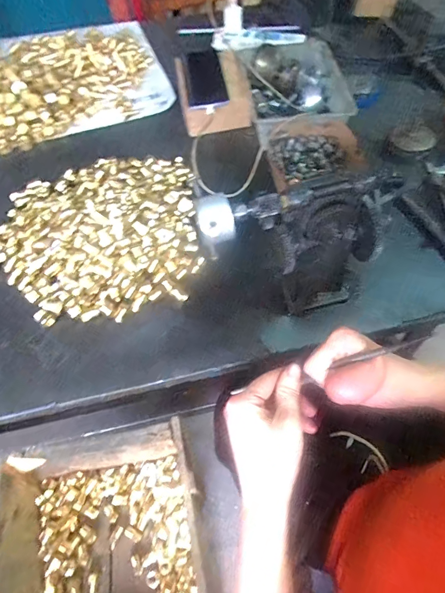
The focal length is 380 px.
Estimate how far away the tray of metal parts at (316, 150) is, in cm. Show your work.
Endpoints: (267, 162), (357, 138)
Physical size ≈ 15.3 cm
Size in pixels = √((357 − 267)² + (162 − 138)²) = 93 px
Distance = focal length × physical size / size in pixels = 380 × 15.3 / 93 = 62.5 cm
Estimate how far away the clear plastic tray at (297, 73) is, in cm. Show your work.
Endpoints: (238, 52), (355, 114)
Physical size ≈ 24.7 cm
Size in pixels = √((355 − 238)² + (114 − 52)²) = 132 px
Distance = focal length × physical size / size in pixels = 380 × 24.7 / 132 = 71.1 cm
